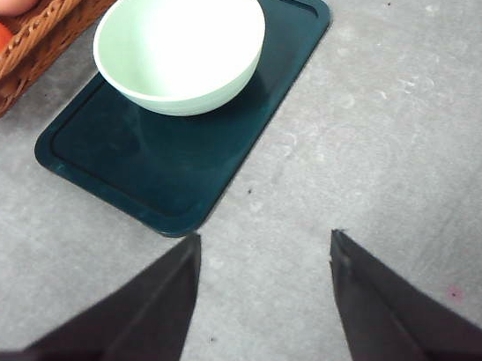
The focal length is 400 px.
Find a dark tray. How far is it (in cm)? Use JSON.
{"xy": [163, 167], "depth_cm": 32.0}
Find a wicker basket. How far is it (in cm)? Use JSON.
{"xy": [67, 9], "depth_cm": 33.9}
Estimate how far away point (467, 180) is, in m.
0.305
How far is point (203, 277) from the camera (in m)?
0.282
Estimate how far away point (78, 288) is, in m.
0.282
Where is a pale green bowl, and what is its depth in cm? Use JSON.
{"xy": [179, 41], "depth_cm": 36.4}
